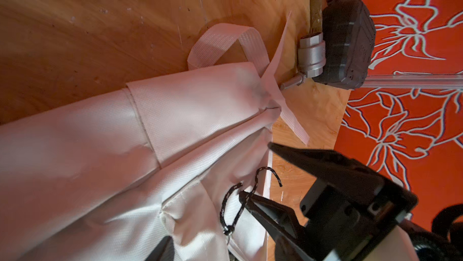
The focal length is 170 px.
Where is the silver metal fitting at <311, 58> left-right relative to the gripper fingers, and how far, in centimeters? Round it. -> Roughly 16 cm right for the silver metal fitting at <311, 58>.
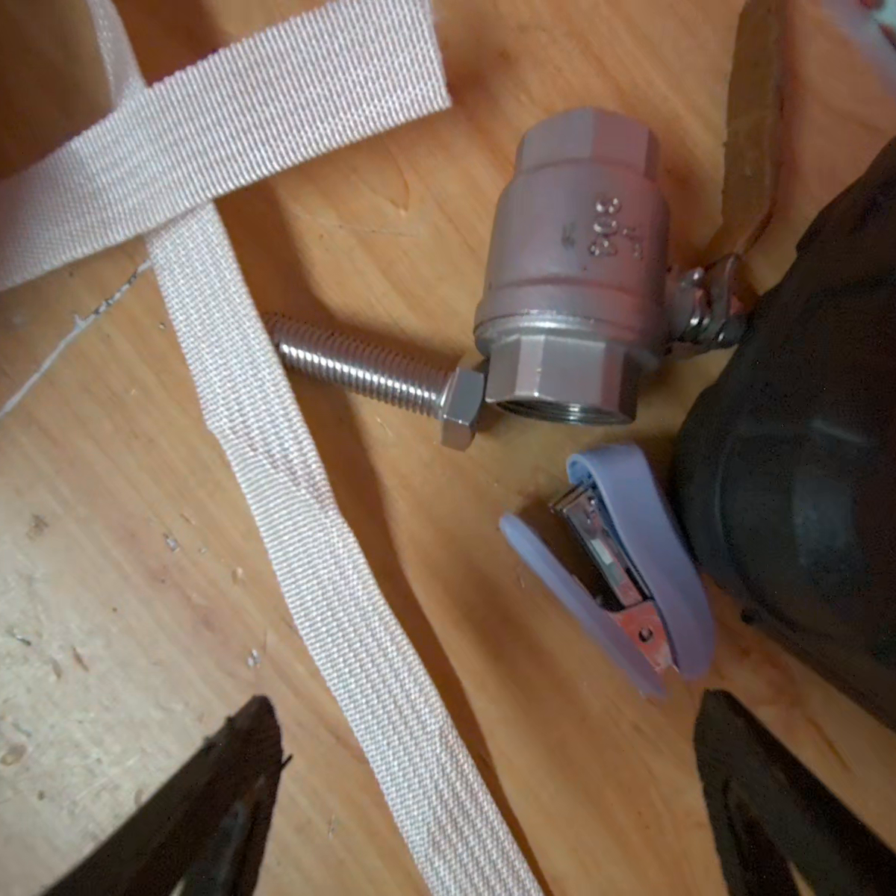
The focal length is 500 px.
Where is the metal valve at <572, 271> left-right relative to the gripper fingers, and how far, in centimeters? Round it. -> Roughly 2 cm right for the metal valve at <572, 271>.
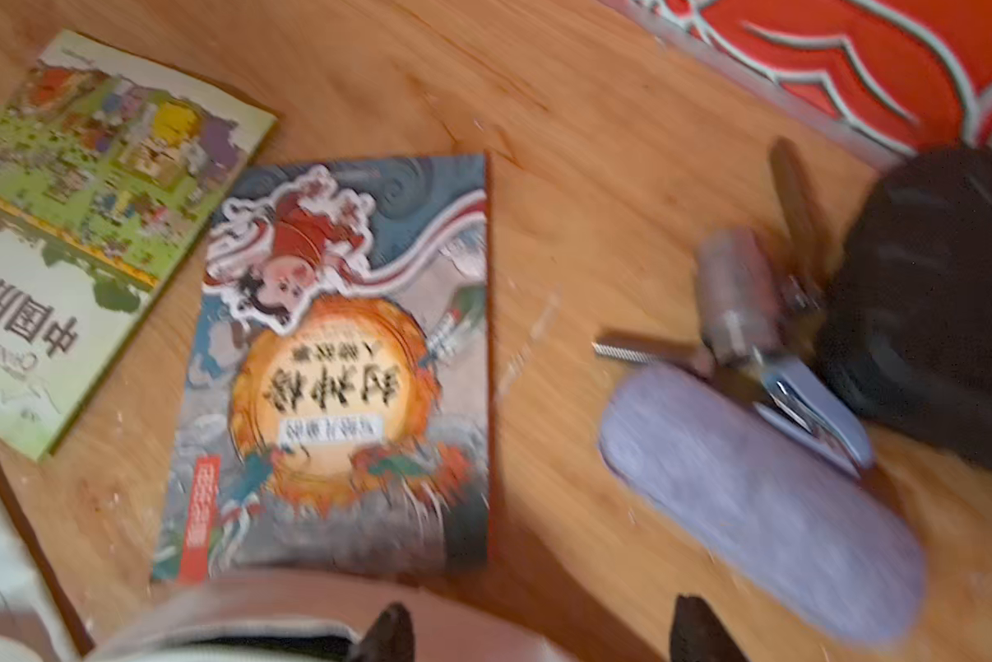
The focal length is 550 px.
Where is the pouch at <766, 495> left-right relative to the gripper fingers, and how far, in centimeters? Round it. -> Roughly 11 cm right for the pouch at <766, 495>.
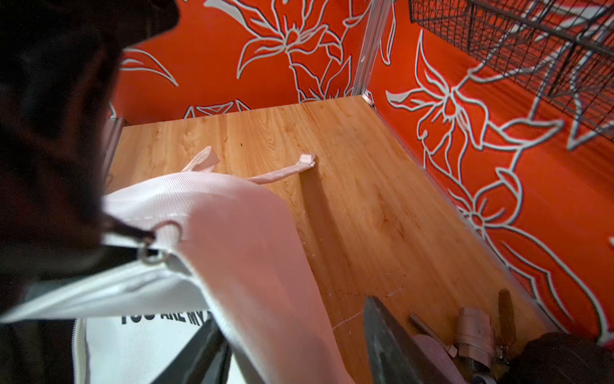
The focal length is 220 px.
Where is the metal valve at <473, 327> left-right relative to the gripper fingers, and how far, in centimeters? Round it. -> Roughly 24 cm right for the metal valve at <473, 327>.
